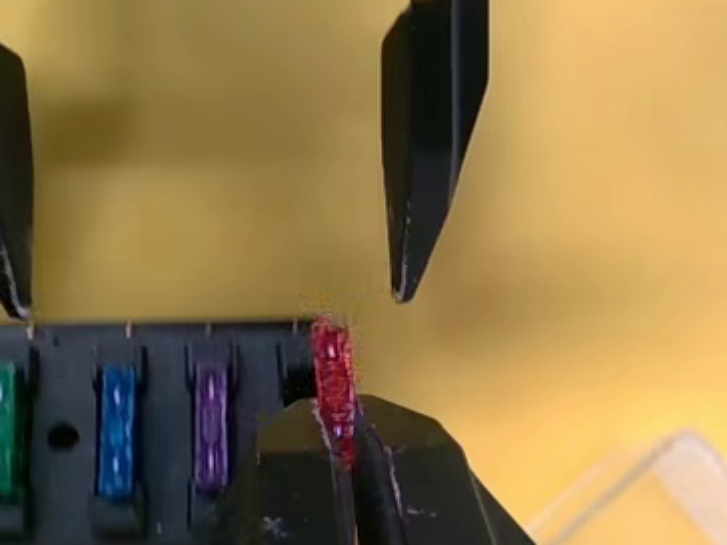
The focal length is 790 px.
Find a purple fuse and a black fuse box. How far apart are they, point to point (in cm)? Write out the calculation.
Purple fuse: at (212, 376), depth ≈ 12.2 cm
Black fuse box: at (8, 526), depth ≈ 11.3 cm
Difference in the image plane ≈ 3.6 cm
Depth difference = 12.2 - 11.3 = 0.9 cm
Straight-line distance = sqrt(difference in the image plane^2 + depth difference^2) = sqrt(3.6^2 + 0.9^2) = 3.7 cm
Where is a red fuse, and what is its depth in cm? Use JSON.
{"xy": [332, 346], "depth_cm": 10.2}
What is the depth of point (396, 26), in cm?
13.6
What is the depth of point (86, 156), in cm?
16.2
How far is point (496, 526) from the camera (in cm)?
7.1
